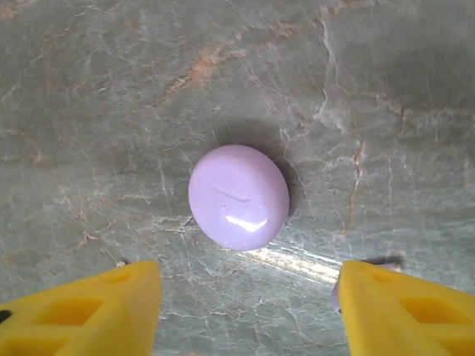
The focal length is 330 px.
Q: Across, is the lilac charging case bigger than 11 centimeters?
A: No
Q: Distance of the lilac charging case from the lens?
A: Approx. 14.0 centimeters
